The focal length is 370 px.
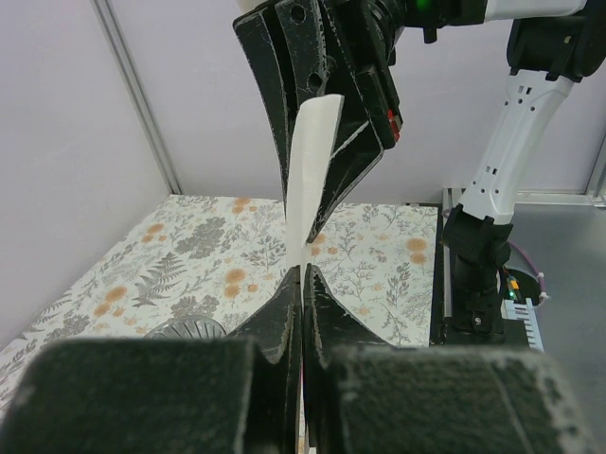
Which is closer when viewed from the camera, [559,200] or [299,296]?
[299,296]

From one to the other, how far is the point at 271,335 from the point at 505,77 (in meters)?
0.784

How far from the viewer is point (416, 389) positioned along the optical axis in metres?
0.032

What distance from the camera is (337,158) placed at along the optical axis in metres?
0.211

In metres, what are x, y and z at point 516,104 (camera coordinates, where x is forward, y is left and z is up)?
(0.456, -0.258, 0.154)

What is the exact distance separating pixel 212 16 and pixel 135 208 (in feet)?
1.603

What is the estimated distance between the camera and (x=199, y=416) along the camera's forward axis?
0.101ft

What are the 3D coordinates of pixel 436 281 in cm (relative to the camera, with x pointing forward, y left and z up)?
(63.4, -21.8, -9.1)

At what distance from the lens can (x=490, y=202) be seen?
1.630 feet

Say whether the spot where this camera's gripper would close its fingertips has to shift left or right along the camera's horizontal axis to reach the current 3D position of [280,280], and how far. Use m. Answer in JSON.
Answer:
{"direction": "left", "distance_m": 0.050}

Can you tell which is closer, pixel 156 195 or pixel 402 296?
pixel 402 296

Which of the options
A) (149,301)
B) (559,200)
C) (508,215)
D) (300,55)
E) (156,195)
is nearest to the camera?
(300,55)

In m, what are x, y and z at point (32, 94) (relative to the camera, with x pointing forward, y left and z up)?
(0.678, 0.510, 0.248)

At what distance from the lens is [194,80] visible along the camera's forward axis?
859mm

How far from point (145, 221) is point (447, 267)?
715mm

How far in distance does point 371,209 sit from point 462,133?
24.7 cm

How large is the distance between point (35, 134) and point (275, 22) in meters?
0.703

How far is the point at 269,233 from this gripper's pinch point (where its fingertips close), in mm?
673

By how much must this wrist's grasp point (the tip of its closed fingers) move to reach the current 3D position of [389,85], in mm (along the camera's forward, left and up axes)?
(65, -49, 102)

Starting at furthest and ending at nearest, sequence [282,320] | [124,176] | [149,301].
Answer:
[124,176] > [149,301] > [282,320]

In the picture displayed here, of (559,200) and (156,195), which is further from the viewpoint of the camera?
(156,195)

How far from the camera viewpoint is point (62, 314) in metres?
0.696

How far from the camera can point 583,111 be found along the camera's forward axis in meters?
0.683

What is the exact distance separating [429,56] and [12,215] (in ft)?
2.698

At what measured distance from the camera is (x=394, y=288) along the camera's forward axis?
0.636 metres

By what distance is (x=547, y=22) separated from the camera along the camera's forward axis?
0.405 meters

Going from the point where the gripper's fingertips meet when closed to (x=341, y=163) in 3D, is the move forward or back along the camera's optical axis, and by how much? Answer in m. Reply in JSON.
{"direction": "forward", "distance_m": 0.066}
